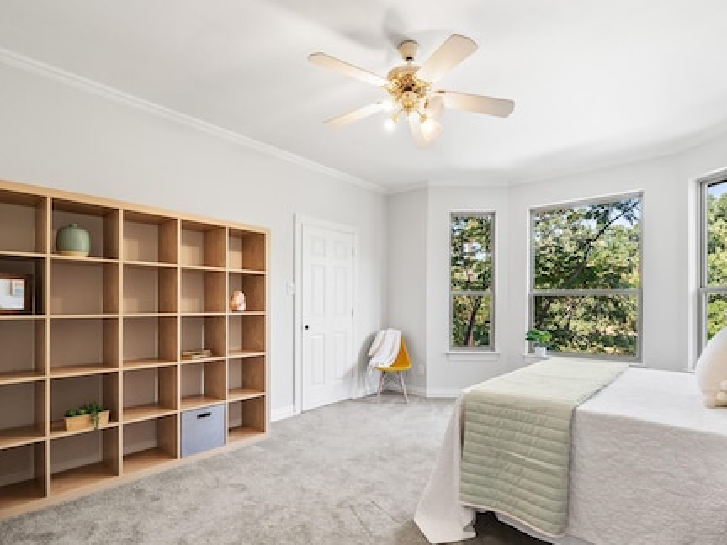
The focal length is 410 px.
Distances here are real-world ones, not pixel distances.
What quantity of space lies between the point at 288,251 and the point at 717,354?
3555mm

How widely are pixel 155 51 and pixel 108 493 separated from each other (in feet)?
8.76

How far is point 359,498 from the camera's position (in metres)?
2.39

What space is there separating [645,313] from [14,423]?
5.06 metres

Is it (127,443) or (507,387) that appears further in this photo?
(127,443)

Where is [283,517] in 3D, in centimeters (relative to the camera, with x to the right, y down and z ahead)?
(-42, 134, 223)

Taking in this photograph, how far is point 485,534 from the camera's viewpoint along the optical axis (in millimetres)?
1963

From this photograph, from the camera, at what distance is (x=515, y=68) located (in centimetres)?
254

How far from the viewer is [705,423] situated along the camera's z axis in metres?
1.45

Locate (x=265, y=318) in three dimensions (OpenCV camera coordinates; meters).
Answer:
(-0.82, 0.41, 3.65)

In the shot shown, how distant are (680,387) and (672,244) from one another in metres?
2.10

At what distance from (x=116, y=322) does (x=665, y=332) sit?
453 cm

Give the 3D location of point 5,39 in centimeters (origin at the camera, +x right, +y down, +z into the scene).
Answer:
(-200, -131, 264)

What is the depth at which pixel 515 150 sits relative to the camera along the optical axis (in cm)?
392

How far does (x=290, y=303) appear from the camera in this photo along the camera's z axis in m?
4.29

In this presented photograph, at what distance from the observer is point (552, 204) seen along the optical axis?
4.54 meters

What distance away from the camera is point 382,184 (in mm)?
5219

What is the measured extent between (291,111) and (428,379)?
3266mm

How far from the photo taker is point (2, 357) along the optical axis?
8.79ft

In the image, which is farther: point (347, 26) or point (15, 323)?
point (15, 323)

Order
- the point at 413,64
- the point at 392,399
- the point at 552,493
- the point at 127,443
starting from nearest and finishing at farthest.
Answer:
1. the point at 552,493
2. the point at 413,64
3. the point at 127,443
4. the point at 392,399

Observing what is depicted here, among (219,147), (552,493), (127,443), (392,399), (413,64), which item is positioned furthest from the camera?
(392,399)

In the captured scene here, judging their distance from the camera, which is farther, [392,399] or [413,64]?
[392,399]
